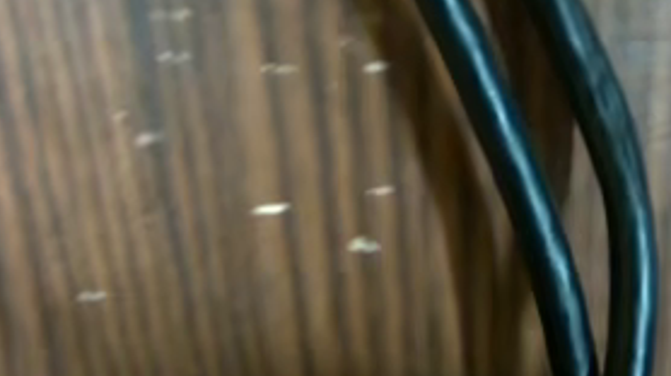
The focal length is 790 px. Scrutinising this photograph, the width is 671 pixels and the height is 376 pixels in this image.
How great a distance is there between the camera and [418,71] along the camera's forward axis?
8.2cm

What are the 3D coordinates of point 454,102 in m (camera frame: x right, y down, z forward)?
(0.013, -0.009, 0.082)

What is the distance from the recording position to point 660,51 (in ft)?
0.255

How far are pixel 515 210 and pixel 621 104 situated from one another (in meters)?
0.016

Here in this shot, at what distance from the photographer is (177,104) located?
0.086 metres

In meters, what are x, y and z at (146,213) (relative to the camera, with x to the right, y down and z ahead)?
(-0.020, 0.003, 0.092)

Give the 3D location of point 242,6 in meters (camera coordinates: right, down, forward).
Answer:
(-0.009, -0.018, 0.082)

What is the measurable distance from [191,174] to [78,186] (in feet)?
0.040

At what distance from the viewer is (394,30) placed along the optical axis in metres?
0.080

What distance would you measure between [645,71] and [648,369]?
0.032m

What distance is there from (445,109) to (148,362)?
0.153 ft

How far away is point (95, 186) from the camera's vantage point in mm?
91

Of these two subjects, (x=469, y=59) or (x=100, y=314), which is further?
(x=100, y=314)

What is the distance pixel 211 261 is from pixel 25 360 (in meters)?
0.026

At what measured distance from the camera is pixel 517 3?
0.255 ft

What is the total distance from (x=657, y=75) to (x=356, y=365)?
49mm

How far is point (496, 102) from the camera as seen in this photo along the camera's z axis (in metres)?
0.077

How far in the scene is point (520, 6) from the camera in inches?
3.06

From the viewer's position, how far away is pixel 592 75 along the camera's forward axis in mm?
76
